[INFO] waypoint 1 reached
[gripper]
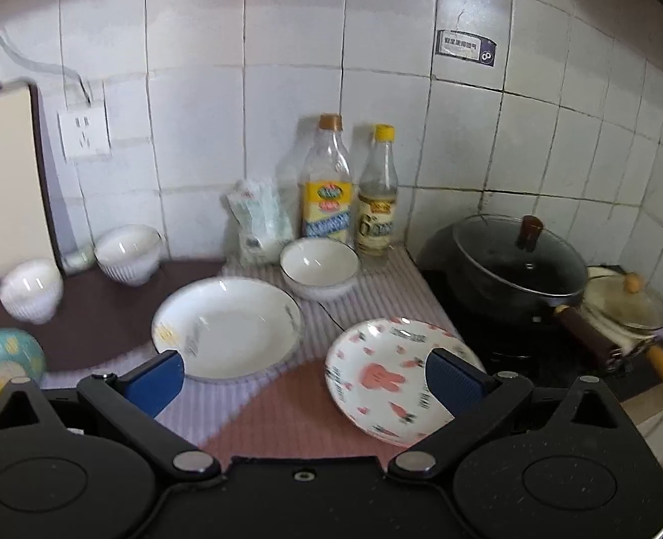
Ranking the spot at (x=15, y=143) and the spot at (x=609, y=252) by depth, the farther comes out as the spot at (x=609, y=252).
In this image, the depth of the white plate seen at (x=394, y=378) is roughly 17.6 inches.
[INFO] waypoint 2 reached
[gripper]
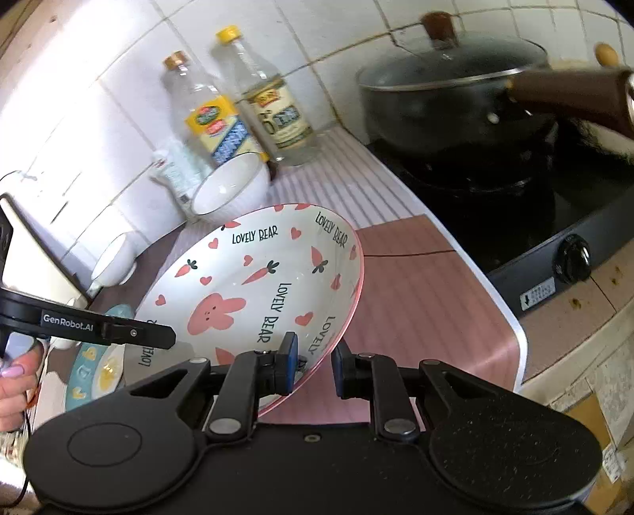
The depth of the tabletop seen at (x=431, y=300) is 7.7 inches.
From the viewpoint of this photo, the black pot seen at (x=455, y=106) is 8.1 inches away.
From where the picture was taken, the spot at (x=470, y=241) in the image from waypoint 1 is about 22.4 inches away.
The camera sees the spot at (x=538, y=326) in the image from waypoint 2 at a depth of 9.0 inches.
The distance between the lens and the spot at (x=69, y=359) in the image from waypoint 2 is 17.2 inches.
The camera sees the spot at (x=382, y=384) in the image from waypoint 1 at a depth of 17.3 inches.
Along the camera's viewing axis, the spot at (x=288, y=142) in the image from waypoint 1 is 22.4 inches out.
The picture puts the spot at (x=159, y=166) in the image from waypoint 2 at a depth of 16.8 inches.
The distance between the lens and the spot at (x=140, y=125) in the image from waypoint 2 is 15.2 inches.
